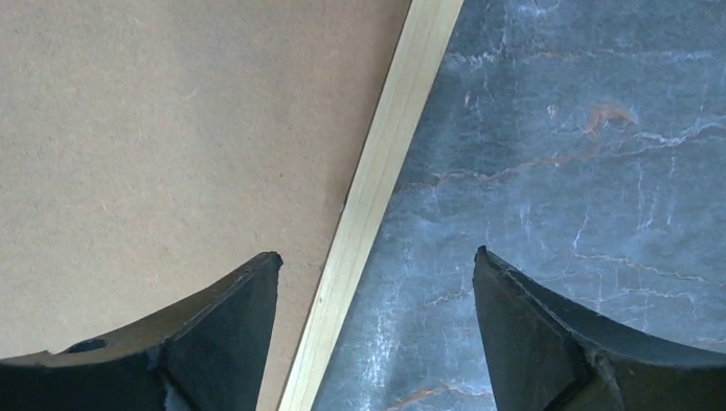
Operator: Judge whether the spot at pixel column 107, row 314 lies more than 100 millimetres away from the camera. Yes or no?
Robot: yes
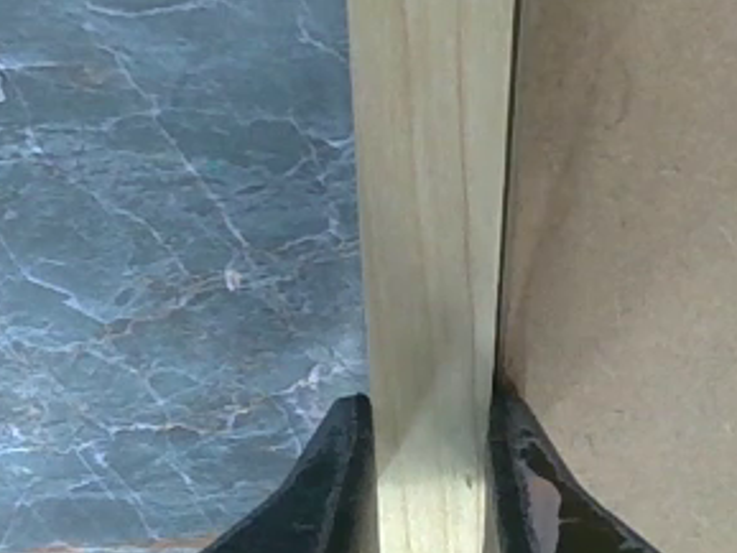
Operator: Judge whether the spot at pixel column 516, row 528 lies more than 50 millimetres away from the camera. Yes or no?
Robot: yes
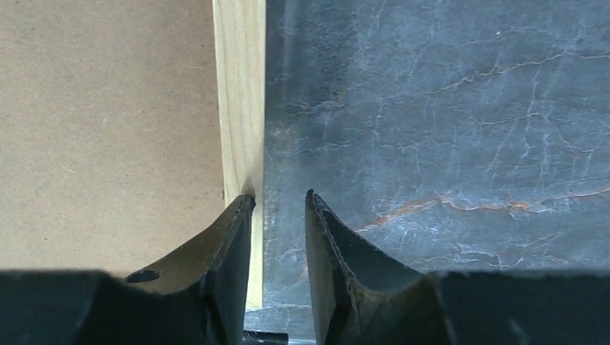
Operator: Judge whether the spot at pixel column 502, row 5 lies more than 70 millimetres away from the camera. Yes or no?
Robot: yes
